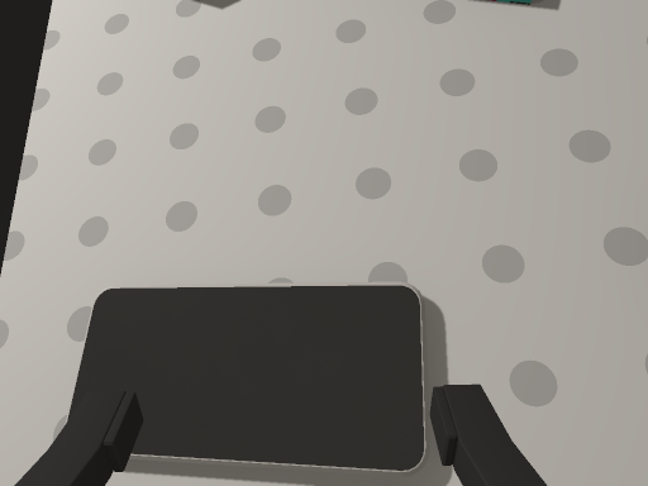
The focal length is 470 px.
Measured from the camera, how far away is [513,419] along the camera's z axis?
0.170 metres

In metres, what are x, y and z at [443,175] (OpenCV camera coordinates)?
(0.053, -0.030, 0.212)

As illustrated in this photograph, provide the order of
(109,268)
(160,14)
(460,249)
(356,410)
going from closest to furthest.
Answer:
1. (356,410)
2. (460,249)
3. (109,268)
4. (160,14)

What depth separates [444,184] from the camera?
0.688 feet

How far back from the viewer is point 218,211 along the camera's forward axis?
227 mm

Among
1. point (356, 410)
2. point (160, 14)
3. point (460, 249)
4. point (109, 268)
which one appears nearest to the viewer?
point (356, 410)

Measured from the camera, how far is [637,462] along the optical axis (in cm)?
15.9

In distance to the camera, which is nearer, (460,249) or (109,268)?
(460,249)

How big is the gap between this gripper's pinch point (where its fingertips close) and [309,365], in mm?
67

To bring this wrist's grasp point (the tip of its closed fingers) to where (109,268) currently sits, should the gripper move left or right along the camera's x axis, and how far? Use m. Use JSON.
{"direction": "left", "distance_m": 0.093}

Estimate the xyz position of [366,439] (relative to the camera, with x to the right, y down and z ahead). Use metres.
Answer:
(0.015, 0.070, 0.169)

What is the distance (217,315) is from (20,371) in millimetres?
98

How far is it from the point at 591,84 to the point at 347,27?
124mm

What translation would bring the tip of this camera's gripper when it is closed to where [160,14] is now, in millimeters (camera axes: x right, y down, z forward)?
(-90, -177, 170)

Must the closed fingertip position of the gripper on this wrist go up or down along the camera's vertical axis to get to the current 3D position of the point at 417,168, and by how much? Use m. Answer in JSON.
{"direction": "up", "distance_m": 0.073}

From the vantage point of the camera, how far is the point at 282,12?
0.268 metres

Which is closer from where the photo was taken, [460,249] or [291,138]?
[460,249]

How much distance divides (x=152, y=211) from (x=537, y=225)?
0.580 ft

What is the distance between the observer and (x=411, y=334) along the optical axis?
18.0 centimetres

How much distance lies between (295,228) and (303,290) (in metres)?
0.034

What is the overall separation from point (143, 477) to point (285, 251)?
0.351ft

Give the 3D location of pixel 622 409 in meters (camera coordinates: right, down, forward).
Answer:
(0.104, 0.058, 0.165)

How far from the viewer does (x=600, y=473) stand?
159mm

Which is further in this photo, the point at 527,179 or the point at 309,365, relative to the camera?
the point at 527,179

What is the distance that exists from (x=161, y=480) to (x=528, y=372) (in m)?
0.147

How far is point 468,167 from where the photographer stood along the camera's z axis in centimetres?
21.1

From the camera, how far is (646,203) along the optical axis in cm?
19.0
